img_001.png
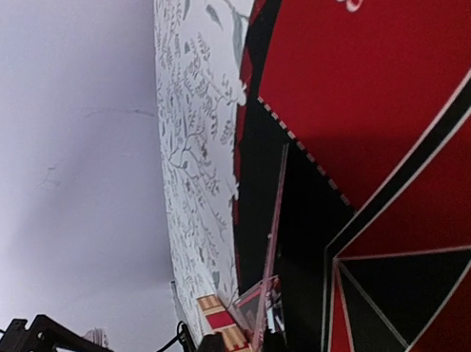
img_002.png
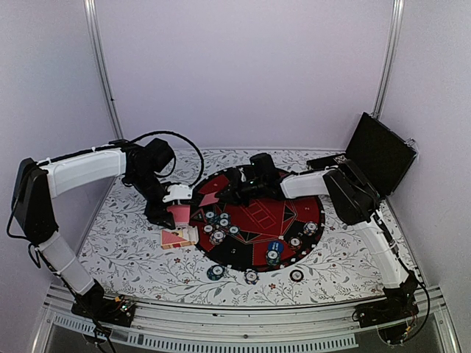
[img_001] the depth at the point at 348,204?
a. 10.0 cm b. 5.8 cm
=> a
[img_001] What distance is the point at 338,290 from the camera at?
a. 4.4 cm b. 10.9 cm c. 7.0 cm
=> b
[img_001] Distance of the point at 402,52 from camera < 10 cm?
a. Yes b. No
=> a
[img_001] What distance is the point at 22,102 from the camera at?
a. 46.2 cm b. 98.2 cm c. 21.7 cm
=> a
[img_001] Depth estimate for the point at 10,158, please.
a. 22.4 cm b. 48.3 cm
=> b
